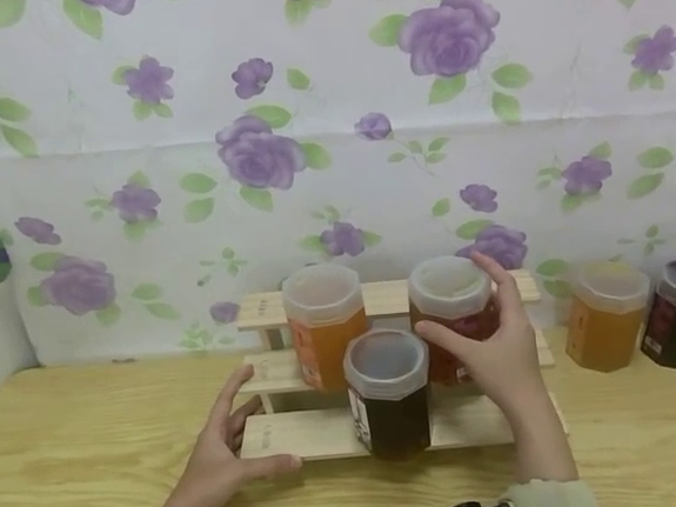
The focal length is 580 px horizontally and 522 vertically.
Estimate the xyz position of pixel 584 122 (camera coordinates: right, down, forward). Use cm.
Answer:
(23.9, -14.1, 54.5)

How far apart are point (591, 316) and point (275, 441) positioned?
1.121ft

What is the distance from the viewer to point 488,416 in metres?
0.540

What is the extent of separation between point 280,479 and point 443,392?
0.179 metres

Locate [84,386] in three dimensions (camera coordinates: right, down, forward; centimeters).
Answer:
(-29.5, 17.2, 69.7)

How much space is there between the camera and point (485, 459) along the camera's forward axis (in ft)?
1.786

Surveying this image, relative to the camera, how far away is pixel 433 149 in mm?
567

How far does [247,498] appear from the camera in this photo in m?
0.547

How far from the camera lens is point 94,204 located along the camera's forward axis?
590mm

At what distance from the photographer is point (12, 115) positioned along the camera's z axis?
533 millimetres

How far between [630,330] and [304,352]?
0.344 m

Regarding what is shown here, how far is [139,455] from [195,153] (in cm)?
34.2

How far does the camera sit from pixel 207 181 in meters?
0.582

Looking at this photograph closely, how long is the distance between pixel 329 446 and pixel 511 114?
38.6cm

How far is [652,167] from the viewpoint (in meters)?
0.568

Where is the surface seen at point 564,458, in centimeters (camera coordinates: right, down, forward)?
(16.2, 16.2, 40.6)

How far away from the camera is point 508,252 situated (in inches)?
25.10
